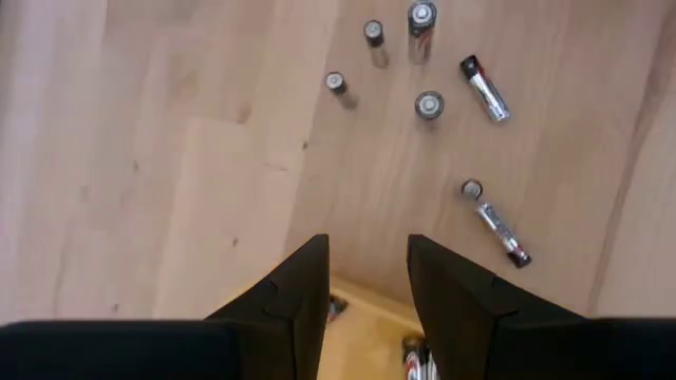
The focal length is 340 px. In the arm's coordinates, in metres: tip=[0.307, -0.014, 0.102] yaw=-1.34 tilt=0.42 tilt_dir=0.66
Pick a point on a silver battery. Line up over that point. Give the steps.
Silver battery: at (374, 33)
Spot straight below the gripper: (389, 227)
Gap right in the picture ≈ -0.006 m
Gap up in the picture ≈ 0.107 m
Picture right, in the arm's axes = (cos(yaw), sin(yaw)) = (cos(-1.34), sin(-1.34)) = (0.229, -0.973)
Picture up, in the arm's axes = (-sin(yaw), cos(yaw)) = (0.973, 0.229)
Move = gap right × picture right + gap up × picture up = -0.006 × (0.229, -0.973) + 0.107 × (0.973, 0.229) = (0.103, 0.030) m
New position = tip + move = (0.307, -0.014) + (0.103, 0.030) = (0.410, 0.016) m
Distance to move = √(0.103² + 0.030²) = 0.107 m
Lined up to begin with (within 0.02 m)? 0.107 ≥ 0.02, so no
